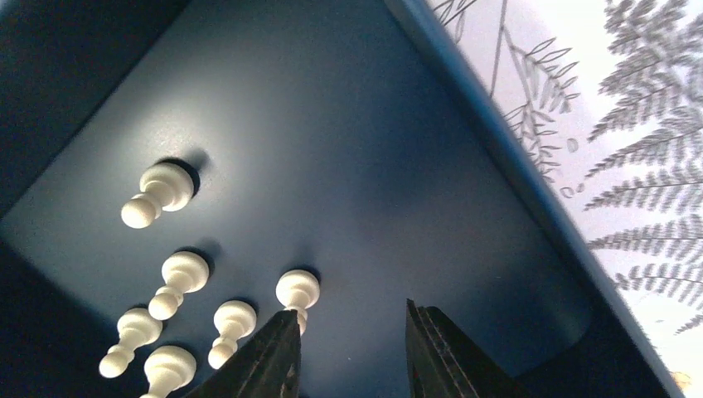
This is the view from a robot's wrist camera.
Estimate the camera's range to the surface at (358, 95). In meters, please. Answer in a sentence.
The z-distance from the camera to the surface at (358, 95) is 0.105 meters.
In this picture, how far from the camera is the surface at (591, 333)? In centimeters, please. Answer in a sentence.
The z-distance from the camera to the surface at (591, 333) is 14.5 centimeters.
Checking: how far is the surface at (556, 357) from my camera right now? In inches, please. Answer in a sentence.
Relative to the camera, the surface at (556, 357) sits at a depth of 6.0 inches.
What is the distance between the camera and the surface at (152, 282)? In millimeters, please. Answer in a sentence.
In this image, the depth of the surface at (152, 282) is roughly 134 millimeters.
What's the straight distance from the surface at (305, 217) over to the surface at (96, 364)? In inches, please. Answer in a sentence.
distance from the surface at (305, 217) to the surface at (96, 364) is roughly 4.7 inches
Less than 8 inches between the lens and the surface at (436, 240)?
yes
